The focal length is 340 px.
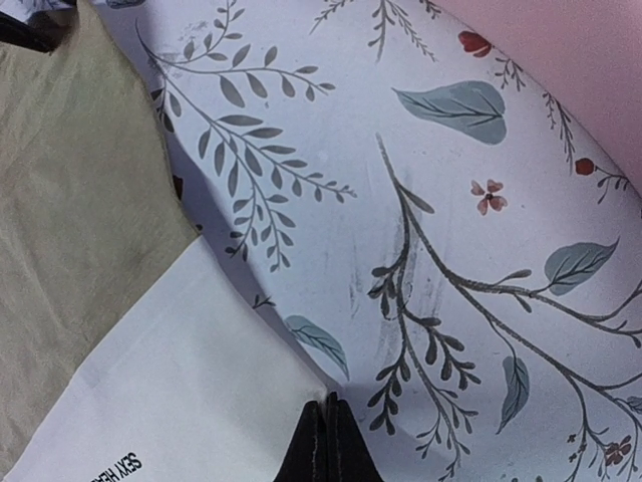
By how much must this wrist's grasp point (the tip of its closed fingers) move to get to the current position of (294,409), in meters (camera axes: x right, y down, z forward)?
(-0.010, 0.000, 0.002)

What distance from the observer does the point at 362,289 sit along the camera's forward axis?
0.093 m

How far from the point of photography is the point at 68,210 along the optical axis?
0.101 metres

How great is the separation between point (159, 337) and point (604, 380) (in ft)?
0.506

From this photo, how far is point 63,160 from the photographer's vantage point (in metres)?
0.101

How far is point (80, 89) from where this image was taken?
100 mm

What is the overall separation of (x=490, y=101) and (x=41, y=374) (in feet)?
0.650

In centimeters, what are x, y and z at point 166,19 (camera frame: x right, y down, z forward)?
(-5.6, -7.8, 9.6)

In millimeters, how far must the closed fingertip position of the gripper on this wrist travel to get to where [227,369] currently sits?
33

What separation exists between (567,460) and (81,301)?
0.625 feet

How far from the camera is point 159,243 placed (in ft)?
0.318

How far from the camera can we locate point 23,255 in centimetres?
10.4

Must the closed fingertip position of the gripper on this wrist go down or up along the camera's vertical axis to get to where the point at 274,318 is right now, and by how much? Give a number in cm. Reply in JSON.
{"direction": "up", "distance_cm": 3.0}

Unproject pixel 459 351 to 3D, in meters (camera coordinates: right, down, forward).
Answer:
(0.040, 0.033, 0.091)

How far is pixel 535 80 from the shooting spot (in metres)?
0.082

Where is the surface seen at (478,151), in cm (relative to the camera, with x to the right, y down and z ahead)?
(4.5, -2.5, 8.9)

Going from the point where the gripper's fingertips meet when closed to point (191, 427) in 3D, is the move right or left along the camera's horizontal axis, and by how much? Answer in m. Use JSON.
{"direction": "left", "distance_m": 0.046}

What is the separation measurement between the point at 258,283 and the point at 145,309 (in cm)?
4.0

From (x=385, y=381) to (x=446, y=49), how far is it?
0.330 feet

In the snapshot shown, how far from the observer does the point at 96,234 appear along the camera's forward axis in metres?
0.100

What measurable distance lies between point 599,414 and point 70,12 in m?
0.271

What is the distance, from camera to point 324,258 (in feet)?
0.307
